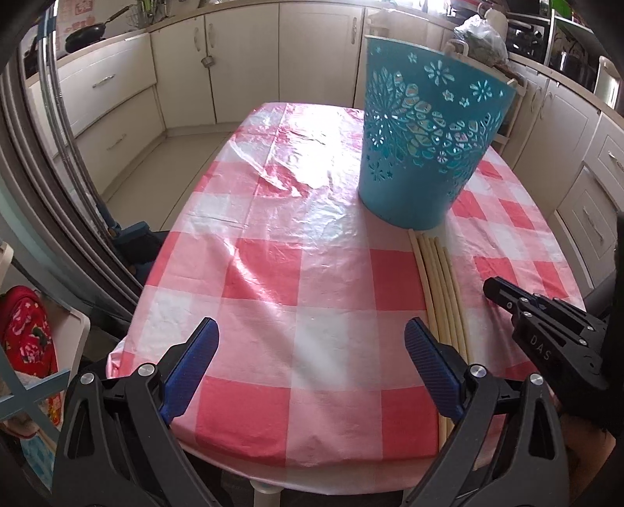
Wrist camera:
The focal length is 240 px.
If you stretched a string from the spot at (x=319, y=123) straight to the spot at (x=221, y=436), how long would it be?
A) 173.2 cm
B) 83.4 cm
C) 40.2 cm
C
If you stretched a string from the spot at (x=269, y=382) straight to the spot at (x=337, y=437), how long would it be?
A) 3.2 cm
B) 5.3 cm
C) 2.0 cm
B
If you stretched a string from the spot at (x=120, y=288) straight to the spot at (x=383, y=451), how long would it be?
A) 126.4 cm
B) 206.1 cm
C) 47.5 cm
D) 77.5 cm
C
